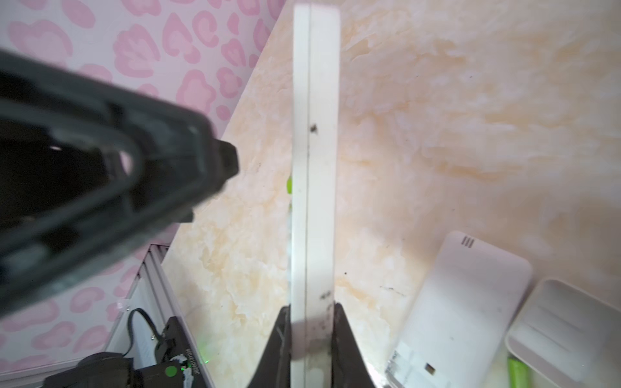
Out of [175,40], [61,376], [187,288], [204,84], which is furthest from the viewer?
[204,84]

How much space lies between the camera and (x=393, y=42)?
281mm

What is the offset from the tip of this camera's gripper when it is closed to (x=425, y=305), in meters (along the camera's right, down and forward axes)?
(0.093, 0.032, 0.077)

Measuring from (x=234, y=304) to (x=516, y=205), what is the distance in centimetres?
33.6

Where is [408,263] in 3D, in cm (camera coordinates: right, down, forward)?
(9.2, 5.9, 20.1)

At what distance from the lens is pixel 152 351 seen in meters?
0.388

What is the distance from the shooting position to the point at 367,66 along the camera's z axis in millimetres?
295

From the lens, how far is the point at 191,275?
39.7 centimetres

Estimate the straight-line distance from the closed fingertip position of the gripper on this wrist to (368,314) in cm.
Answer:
14.0

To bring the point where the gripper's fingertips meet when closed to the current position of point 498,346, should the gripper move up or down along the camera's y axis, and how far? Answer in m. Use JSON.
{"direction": "down", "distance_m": 0.044}

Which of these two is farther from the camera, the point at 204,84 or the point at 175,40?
the point at 204,84

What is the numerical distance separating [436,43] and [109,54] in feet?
1.715

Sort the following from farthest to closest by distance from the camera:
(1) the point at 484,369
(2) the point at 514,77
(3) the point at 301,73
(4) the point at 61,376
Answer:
(4) the point at 61,376, (2) the point at 514,77, (1) the point at 484,369, (3) the point at 301,73

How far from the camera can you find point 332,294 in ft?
0.240

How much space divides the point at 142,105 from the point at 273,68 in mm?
454

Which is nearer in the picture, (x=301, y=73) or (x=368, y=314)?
(x=301, y=73)

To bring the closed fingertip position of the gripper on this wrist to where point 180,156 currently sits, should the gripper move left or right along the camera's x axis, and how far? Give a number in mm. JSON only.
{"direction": "left", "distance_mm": 25}

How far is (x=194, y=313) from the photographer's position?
36.2 cm

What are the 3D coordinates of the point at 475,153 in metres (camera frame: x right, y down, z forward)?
(0.149, -0.035, 0.194)

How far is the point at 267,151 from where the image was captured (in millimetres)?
371

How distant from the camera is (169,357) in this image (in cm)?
34.2

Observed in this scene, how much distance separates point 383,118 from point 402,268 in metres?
0.158

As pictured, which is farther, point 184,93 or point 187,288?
point 184,93

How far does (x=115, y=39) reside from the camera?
384 mm

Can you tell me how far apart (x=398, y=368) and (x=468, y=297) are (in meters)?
0.076

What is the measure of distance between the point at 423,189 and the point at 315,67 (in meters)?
0.184

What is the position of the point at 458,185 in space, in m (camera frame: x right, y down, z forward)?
(0.134, -0.008, 0.195)
